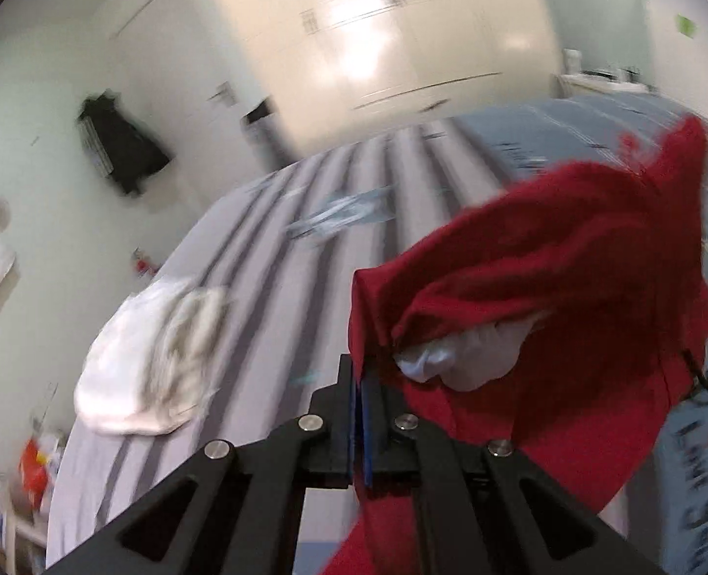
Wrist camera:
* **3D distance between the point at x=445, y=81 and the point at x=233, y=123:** 163 cm
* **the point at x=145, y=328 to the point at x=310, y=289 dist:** 25 cm
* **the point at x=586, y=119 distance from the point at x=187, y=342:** 96 cm
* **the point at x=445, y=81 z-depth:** 115 cm
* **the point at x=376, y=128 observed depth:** 138 cm
